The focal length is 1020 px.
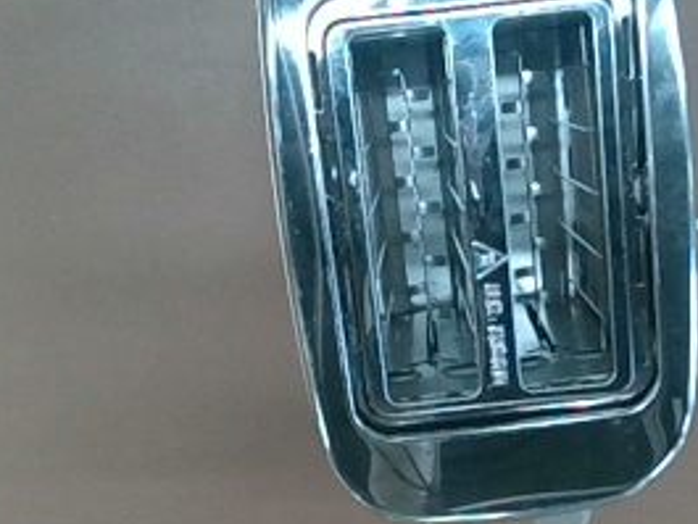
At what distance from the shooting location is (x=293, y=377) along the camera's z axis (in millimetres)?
584

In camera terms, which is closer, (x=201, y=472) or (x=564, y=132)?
(x=564, y=132)

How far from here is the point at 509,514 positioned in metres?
0.399

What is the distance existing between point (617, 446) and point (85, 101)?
34.0 cm

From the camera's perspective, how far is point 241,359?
58.4 cm

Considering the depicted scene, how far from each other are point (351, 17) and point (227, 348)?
263mm

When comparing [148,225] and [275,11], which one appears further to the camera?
[148,225]

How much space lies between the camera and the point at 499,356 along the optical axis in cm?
38.8

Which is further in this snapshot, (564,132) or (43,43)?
(43,43)

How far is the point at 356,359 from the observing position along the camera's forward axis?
0.393 meters

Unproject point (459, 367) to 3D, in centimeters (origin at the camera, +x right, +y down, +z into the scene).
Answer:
(4.4, 4.2, 40.3)

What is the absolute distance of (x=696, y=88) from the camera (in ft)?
1.791

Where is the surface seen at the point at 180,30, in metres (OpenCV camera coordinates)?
(-0.089, -0.123, 0.555)

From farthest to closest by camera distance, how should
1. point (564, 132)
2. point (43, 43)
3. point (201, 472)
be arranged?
point (201, 472), point (43, 43), point (564, 132)

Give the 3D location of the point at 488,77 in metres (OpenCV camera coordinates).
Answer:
(0.051, -0.066, 0.371)

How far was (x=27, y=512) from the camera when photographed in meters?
0.607

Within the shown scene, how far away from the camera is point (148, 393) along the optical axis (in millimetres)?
590

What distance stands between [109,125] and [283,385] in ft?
0.568

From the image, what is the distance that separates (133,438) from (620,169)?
0.342 meters

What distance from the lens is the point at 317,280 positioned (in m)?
0.386

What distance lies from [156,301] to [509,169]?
26.6cm

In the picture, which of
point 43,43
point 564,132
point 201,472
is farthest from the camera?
point 201,472

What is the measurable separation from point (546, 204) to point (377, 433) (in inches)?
4.73
